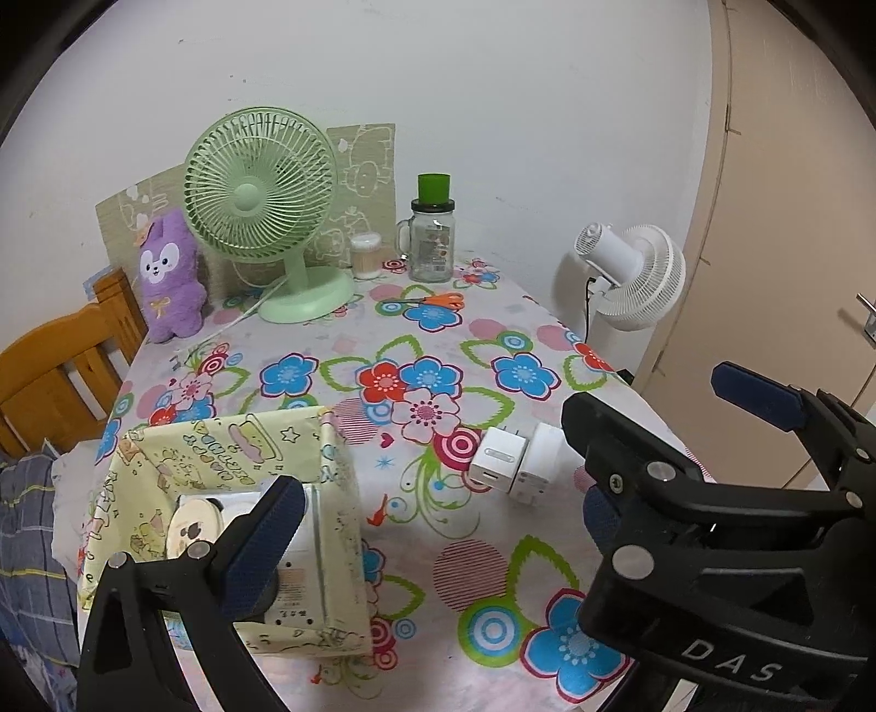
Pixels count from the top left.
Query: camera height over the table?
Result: It's 26.0 cm up.
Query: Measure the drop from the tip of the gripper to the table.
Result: The tips are 14.6 cm up.
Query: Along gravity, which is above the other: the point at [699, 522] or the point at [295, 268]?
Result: It's the point at [699, 522].
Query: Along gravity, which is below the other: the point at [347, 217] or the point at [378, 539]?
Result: The point at [378, 539] is lower.
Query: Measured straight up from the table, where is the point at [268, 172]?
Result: Its height is 23.4 cm.
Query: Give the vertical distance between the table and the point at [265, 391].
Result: Its height is 0.0 cm.
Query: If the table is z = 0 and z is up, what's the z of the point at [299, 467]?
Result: It's 4.7 cm up.
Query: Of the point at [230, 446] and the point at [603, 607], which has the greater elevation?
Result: The point at [603, 607] is higher.
